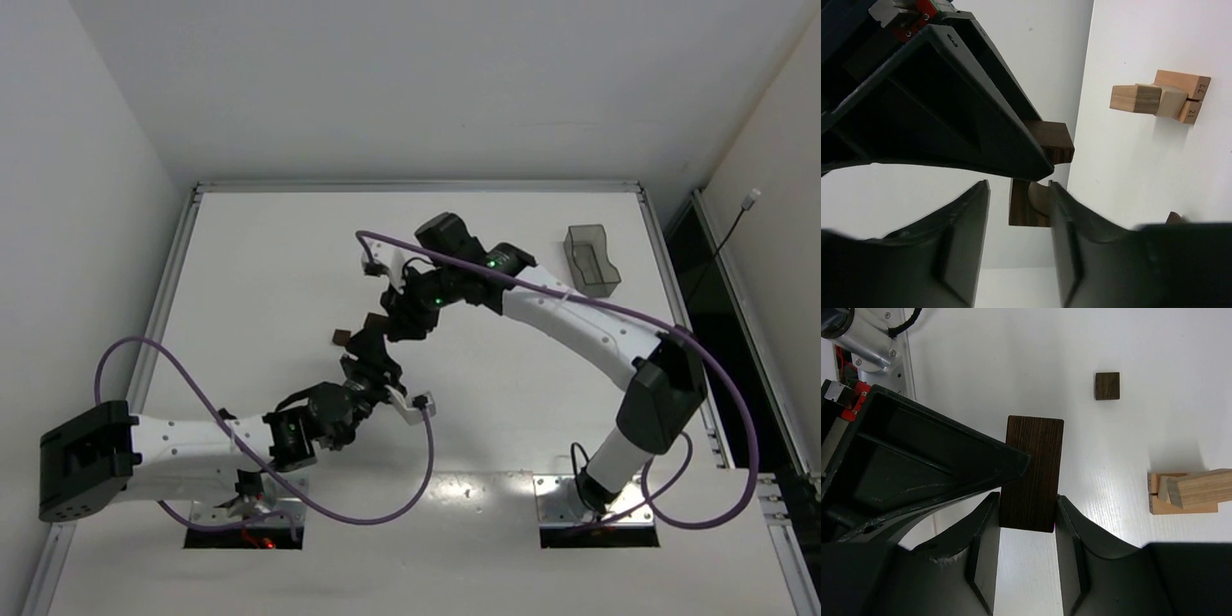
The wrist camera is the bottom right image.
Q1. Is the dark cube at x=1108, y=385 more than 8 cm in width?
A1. No.

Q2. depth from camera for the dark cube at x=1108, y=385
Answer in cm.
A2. 32.1 cm.

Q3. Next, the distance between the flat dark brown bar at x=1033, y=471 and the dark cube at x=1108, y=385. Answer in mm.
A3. 238 mm.

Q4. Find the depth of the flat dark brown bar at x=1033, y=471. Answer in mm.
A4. 132 mm.

